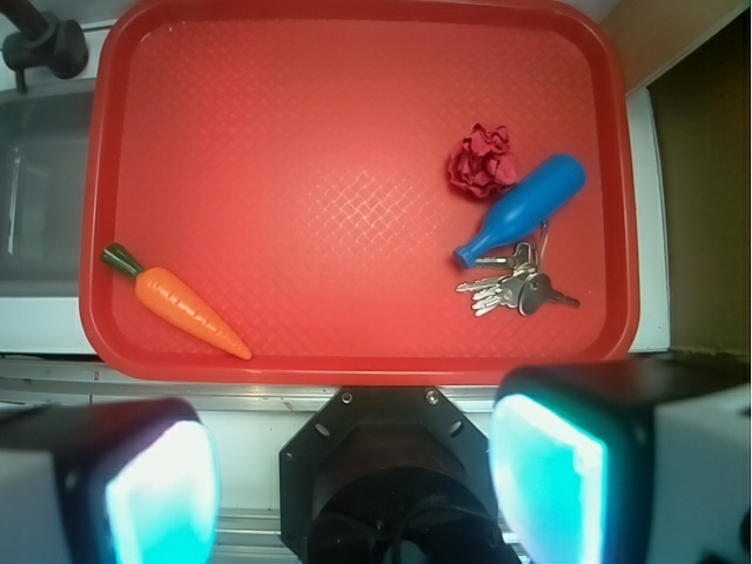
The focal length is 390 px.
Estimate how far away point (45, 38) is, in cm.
26.2
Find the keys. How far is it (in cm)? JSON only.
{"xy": [510, 289], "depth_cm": 29.1}
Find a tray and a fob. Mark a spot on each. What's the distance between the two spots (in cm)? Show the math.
Tray: at (330, 176), depth ≈ 29.4 cm
Fob: at (534, 294), depth ≈ 29.1 cm
Gap across the image ≈ 17.8 cm
Depth gap = 29.4 − 29.1 = 0.3 cm
Straight-line distance = √(gap across the image² + depth gap²) = √(17.8² + 0.3²) = 17.8 cm
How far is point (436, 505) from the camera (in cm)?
18.8
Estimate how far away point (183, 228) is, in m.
0.288
